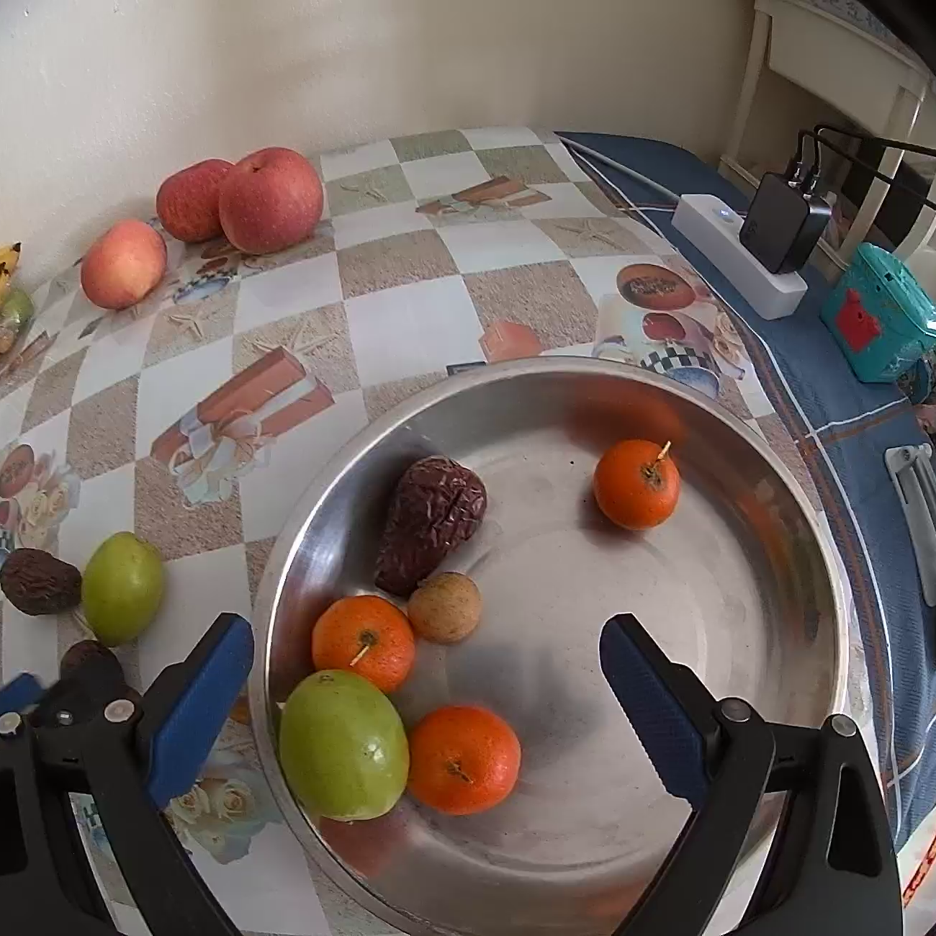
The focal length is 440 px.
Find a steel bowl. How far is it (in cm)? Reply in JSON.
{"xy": [735, 590], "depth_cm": 15.3}
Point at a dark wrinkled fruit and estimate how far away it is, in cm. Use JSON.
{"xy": [439, 498], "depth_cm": 15.2}
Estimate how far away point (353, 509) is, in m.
0.16
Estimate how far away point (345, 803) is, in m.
0.10
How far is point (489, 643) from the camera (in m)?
0.16
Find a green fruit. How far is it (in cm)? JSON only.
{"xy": [343, 749], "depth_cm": 10.2}
